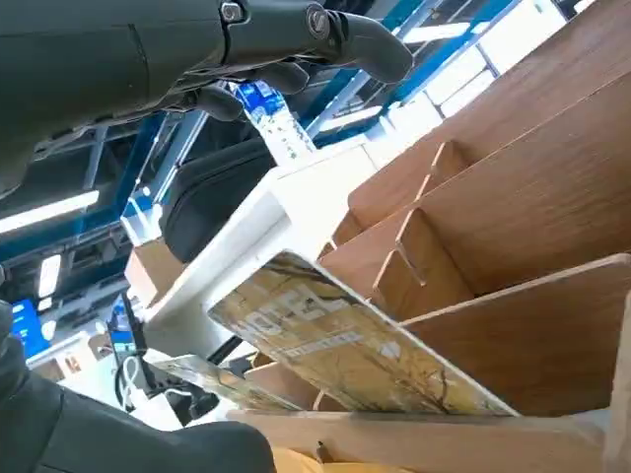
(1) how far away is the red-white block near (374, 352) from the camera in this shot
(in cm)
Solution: I can't tell, because I don't see any red-white block.
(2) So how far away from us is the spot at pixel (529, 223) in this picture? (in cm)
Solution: 16.6 centimetres.
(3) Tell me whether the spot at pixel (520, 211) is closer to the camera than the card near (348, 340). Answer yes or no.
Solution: No.
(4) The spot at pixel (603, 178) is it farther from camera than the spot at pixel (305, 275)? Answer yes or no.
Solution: Yes.
